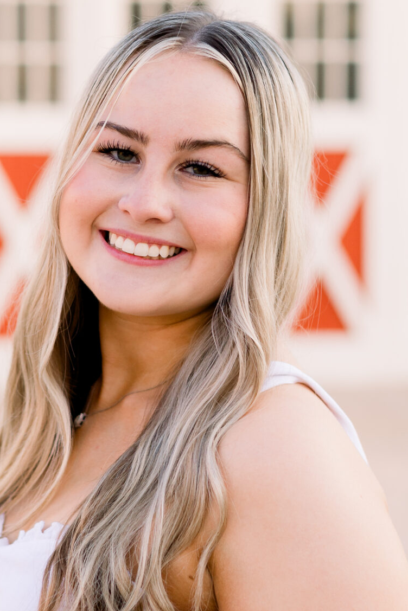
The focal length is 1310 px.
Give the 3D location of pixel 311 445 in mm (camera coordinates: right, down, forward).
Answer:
(97, 126, 1199)

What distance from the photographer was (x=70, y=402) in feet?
5.52

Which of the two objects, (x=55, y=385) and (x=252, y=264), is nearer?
(x=252, y=264)

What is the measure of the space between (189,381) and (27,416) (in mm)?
363

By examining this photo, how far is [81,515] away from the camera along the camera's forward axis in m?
1.34

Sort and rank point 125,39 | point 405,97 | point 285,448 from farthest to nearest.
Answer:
point 405,97
point 125,39
point 285,448

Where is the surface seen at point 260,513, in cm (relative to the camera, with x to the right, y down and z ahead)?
(5, 18, 118)

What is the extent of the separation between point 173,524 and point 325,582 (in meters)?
0.16

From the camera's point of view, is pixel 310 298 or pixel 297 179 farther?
pixel 310 298

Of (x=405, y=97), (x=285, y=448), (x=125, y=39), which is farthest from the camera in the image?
(x=405, y=97)

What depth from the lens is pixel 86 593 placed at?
49.6 inches

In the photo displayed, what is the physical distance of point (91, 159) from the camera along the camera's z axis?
1.48 m

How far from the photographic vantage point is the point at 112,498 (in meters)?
1.32

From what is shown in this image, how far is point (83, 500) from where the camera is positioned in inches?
55.3

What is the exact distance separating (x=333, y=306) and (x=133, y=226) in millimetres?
6897

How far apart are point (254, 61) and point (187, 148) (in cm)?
12

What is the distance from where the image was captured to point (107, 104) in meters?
1.42

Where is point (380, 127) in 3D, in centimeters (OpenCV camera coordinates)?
(110, -111, 821)

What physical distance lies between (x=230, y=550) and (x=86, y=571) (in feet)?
0.52

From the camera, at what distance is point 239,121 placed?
1.36m

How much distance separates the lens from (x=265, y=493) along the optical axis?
1.18 metres

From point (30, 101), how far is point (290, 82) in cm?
681

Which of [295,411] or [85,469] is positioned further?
[85,469]
